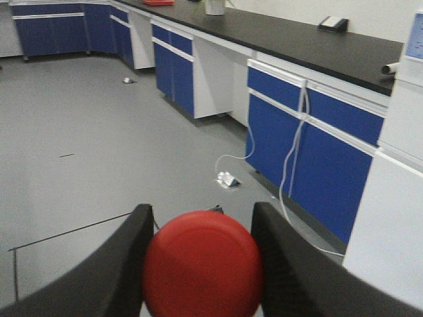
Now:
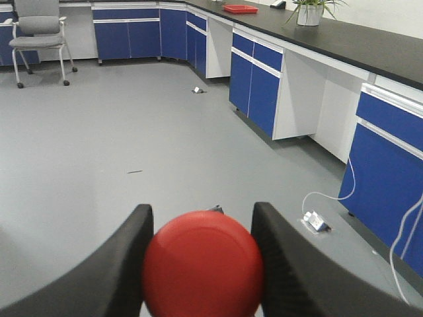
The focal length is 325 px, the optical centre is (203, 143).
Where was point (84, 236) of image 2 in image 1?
[17, 215]
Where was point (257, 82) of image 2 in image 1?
[177, 69]
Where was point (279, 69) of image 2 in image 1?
[192, 54]
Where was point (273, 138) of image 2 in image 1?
[196, 117]
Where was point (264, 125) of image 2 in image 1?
[187, 106]
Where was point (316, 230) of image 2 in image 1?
[229, 185]
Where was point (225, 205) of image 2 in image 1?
[151, 175]
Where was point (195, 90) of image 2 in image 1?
[126, 80]
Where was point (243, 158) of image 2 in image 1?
[169, 136]
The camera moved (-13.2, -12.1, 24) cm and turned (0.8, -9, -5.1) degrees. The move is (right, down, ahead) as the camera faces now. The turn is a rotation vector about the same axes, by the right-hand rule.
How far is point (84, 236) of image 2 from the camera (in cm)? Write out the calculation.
Same point in image 1: (17, 215)
Lens distortion: small
Corrected for the turn = (17, 215) rotated by (-0.8, 9, 5.1) degrees = (74, 201)
Disparity in y = 201 - 236 = -35 px
Pixels from centre = 201 - 143 = 58 px
Depth = (focal length · move down - pixels from centre · move ahead) / disparity = (325 · (-12.1) - 58 · 24) / (-35) = (-3932.5 - 1392) / (-35) = -5324.5 / (-35) = 152.1 cm
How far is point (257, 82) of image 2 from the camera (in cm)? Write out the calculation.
Same point in image 1: (177, 69)
Lens distortion: small
Corrected for the turn = (177, 69) rotated by (-0.8, 9, 5.1) degrees = (235, 74)
Disparity in x = 235 - 257 = -22 px
Pixels from centre = 235 - 203 = 32 px
Depth = (focal length · move right - pixels from centre · move ahead) / disparity = (325 · (-13.2) - 32 · 24) / (-22) = (-4290 - 768) / (-22) = -5058 / (-22) = 229.9 cm
